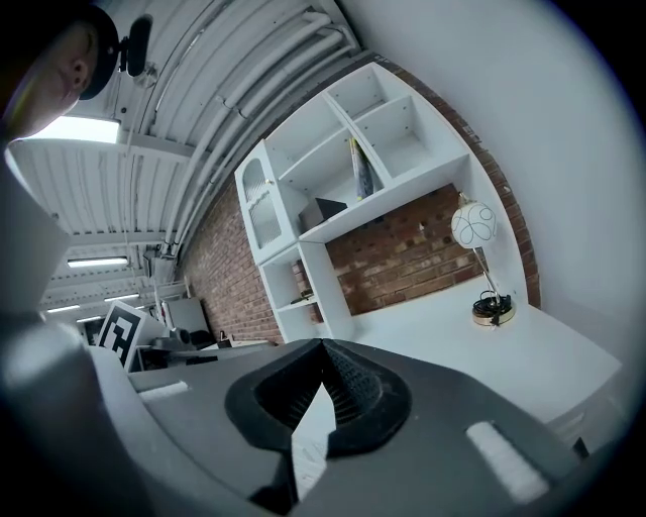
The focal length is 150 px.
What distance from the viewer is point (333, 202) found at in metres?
0.628

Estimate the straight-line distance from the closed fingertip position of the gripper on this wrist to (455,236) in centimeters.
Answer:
47.8

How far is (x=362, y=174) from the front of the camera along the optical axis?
0.522 metres

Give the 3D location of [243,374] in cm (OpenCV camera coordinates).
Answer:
(-3.8, 5.4, 5.8)

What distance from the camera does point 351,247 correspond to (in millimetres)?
831

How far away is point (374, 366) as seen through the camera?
0.069 m

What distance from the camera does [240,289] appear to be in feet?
4.673

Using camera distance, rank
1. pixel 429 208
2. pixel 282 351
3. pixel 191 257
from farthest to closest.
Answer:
pixel 191 257 → pixel 429 208 → pixel 282 351

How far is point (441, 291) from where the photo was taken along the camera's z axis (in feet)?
1.957

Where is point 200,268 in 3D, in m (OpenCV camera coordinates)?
(-1.915, 0.109, 2.025)

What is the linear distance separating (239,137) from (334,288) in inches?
63.95

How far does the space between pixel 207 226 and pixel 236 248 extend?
2.949ft

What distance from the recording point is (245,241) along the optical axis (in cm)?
132.4

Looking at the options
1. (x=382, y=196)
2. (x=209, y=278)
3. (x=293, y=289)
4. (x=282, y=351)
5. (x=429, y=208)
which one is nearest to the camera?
(x=282, y=351)

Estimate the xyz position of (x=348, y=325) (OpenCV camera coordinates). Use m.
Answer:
(0.128, 0.317, 0.714)

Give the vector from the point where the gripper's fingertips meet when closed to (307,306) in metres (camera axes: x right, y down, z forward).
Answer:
(-0.088, 0.230, 0.823)

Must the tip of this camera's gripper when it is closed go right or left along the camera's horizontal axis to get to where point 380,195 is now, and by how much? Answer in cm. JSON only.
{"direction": "right", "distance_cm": 19.5}

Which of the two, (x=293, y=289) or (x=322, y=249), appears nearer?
(x=322, y=249)

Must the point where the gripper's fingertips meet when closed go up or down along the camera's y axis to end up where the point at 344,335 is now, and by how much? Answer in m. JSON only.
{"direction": "down", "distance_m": 0.285}

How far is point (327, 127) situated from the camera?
0.739 metres

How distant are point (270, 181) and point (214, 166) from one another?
1297 millimetres

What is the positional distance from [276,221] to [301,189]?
264 millimetres

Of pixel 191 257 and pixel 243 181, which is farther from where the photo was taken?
pixel 191 257

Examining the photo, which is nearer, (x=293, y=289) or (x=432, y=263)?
(x=432, y=263)

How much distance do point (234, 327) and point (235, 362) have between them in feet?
6.381

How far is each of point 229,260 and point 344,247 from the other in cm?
129.7

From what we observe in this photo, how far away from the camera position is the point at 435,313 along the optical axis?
0.502 meters
